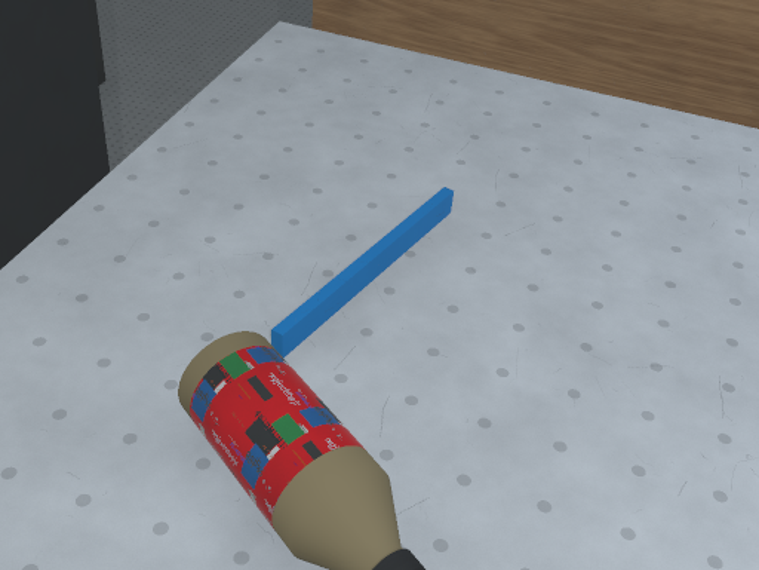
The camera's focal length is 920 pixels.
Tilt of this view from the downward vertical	50 deg
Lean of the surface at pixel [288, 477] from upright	49 deg
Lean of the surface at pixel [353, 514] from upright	59 deg
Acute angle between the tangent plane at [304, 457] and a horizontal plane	18 deg
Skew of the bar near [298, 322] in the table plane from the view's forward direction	31 deg
